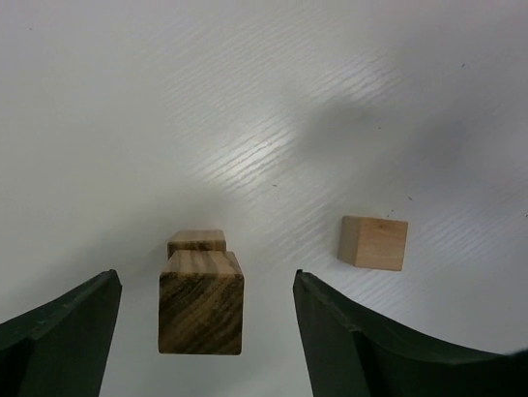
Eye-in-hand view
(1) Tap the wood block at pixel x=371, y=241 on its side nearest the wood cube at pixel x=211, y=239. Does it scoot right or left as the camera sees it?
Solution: right
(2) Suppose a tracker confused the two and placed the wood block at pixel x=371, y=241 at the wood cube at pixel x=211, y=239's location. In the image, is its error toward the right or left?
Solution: left
